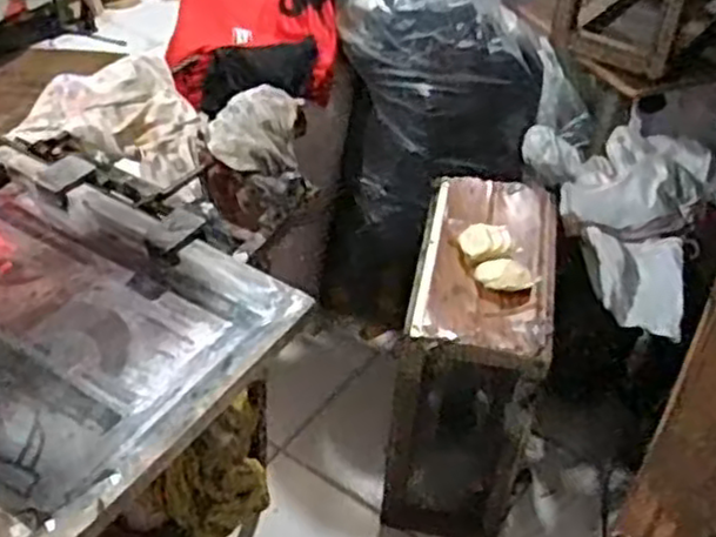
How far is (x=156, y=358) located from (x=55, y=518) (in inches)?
10.02

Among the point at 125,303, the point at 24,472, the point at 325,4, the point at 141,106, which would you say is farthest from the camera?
the point at 325,4

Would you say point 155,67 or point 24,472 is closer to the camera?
point 24,472

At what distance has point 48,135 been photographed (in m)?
1.336

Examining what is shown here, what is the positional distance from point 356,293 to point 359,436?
698 millimetres

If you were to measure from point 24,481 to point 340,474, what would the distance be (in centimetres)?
185.9

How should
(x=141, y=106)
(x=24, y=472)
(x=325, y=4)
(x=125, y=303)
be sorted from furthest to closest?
(x=325, y=4), (x=141, y=106), (x=125, y=303), (x=24, y=472)

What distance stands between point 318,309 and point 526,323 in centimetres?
86.1

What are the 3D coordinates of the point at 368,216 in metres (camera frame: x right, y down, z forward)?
(0.026, -0.124, 2.016)

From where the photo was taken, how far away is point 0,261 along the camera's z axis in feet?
3.760

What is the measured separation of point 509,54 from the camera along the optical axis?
1.755 meters

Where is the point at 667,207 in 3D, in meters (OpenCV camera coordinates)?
(0.645, -0.127, 1.745)

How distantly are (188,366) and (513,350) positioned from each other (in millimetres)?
561

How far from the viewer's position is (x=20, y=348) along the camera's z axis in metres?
1.037

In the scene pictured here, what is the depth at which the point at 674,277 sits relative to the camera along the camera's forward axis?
1.720 meters

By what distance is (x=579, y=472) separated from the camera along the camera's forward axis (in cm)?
187.2

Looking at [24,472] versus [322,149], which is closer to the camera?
[24,472]

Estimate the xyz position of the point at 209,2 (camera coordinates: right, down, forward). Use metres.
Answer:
(-0.364, -0.654, 2.079)

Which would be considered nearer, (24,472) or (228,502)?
(24,472)

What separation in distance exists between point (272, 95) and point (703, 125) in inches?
44.60

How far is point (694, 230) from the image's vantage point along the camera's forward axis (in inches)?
69.05

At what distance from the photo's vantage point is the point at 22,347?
103.9 cm

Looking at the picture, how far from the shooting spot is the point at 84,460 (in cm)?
92.6
